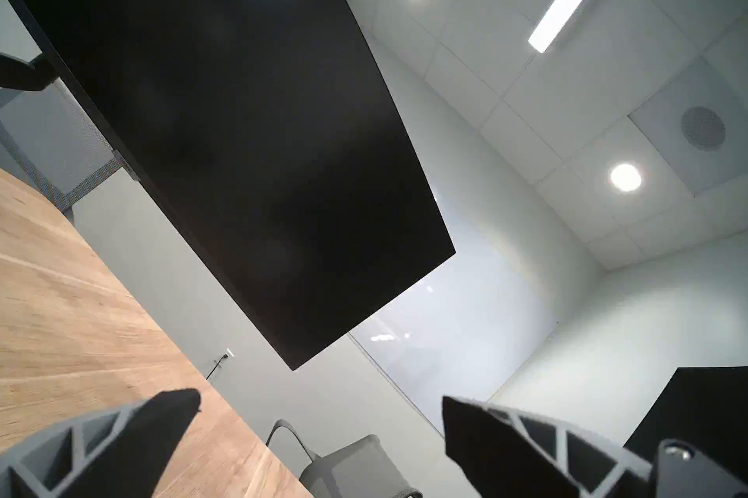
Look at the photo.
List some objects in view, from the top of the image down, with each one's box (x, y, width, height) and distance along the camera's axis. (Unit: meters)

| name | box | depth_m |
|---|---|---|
| ceiling light | [610, 163, 32, 29] | 2.044 |
| whiteboard | [351, 199, 206, 234] | 2.649 |

